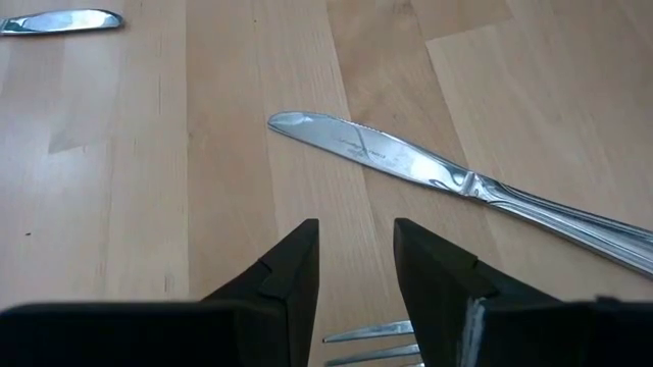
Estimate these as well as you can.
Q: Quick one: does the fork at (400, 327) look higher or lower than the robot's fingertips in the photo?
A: Lower
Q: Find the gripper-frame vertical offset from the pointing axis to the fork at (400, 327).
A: 4.6cm down
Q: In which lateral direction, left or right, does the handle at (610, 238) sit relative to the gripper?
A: Right
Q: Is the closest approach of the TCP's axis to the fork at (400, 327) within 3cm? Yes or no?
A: No
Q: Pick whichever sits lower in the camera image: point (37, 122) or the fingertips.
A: The fingertips
